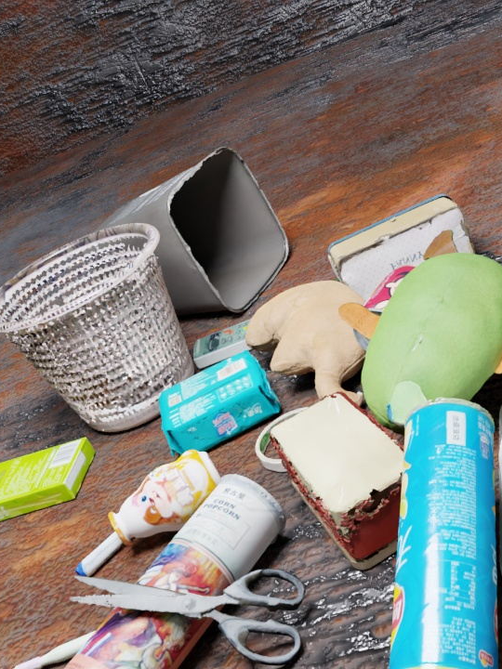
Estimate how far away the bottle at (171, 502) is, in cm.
81.2
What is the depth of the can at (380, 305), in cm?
90.1
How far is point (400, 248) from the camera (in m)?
1.01
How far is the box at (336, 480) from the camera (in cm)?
73.7
